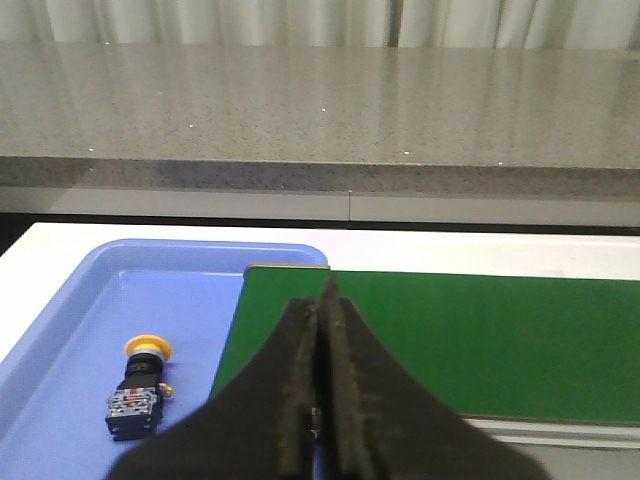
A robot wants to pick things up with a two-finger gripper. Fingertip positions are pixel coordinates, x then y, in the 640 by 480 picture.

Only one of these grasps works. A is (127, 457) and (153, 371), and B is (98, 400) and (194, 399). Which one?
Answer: B

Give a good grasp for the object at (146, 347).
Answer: [[114, 445], [174, 354]]

